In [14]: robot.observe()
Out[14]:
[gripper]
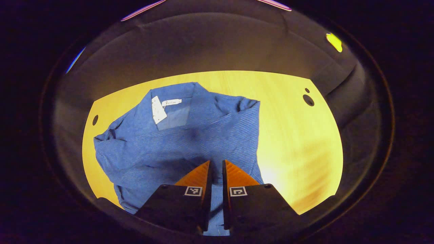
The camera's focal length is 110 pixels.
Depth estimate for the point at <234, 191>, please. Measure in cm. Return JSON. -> {"answer_cm": 6.6}
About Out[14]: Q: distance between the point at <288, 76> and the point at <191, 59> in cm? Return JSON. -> {"answer_cm": 35.9}
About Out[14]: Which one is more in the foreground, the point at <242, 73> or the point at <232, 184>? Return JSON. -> {"answer": "point at <232, 184>"}
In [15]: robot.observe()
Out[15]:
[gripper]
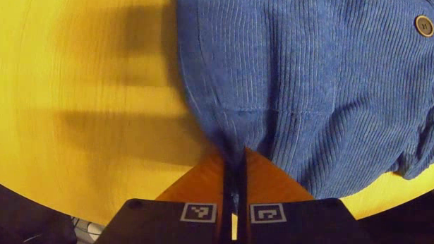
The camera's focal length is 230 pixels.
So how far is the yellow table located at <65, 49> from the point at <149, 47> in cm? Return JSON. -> {"answer_cm": 8.0}
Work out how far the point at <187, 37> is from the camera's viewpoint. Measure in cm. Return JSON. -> {"answer_cm": 12.9}
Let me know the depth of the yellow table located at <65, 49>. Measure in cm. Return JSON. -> {"answer_cm": 14.8}
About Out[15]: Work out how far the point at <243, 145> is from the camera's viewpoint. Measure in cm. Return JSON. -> {"answer_cm": 13.6}
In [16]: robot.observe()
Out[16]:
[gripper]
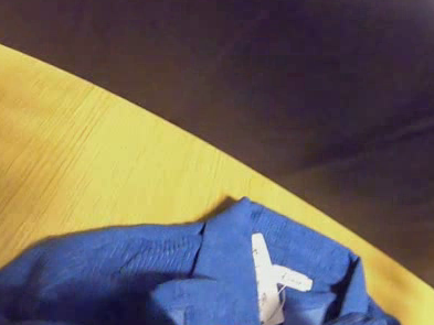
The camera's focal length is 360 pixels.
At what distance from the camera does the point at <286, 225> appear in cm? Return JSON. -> {"answer_cm": 31.5}
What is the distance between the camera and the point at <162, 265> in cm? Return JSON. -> {"answer_cm": 23.3}
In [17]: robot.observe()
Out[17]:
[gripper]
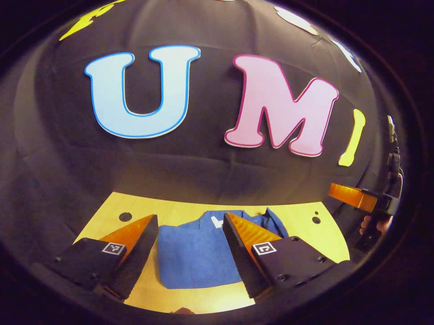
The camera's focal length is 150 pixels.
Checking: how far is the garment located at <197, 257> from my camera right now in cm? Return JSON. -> {"answer_cm": 32.5}
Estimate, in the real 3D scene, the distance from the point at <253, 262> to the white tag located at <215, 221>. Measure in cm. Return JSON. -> {"answer_cm": 44.8}
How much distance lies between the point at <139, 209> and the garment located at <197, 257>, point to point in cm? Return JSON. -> {"answer_cm": 31.7}
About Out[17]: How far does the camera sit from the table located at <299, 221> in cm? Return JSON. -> {"answer_cm": 53.6}
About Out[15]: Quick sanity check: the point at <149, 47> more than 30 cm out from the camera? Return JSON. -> {"answer": false}
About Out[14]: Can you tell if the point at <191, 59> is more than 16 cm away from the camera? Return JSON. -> {"answer": true}
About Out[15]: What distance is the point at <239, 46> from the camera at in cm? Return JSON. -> {"answer_cm": 12.5}
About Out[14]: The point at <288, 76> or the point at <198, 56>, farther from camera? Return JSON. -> {"answer": "point at <288, 76>"}
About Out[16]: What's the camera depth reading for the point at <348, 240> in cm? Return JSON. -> {"answer_cm": 40.1}
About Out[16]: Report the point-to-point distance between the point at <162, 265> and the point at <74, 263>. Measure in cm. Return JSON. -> {"answer_cm": 6.2}
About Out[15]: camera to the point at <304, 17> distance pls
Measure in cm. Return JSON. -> {"answer_cm": 11.6}
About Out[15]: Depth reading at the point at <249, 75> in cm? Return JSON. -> {"answer_cm": 12.9}
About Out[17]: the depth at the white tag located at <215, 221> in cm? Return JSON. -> {"answer_cm": 48.2}
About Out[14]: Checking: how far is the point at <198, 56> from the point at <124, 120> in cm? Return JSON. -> {"answer_cm": 29.3}
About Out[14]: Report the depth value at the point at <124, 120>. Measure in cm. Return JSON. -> {"answer_cm": 23.4}
